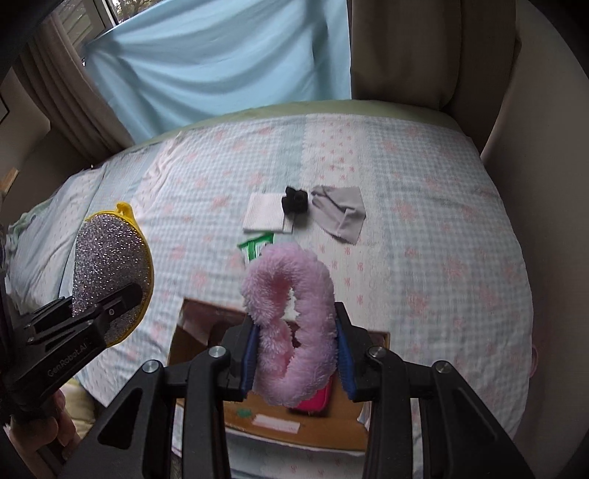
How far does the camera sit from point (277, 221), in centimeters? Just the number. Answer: 45.7
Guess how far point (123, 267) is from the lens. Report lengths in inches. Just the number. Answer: 5.3
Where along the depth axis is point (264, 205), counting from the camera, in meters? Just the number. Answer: 0.479
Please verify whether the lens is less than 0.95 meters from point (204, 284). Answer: Yep
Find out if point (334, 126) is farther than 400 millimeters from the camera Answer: Yep
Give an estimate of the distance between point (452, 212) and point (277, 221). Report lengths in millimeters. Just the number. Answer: 381
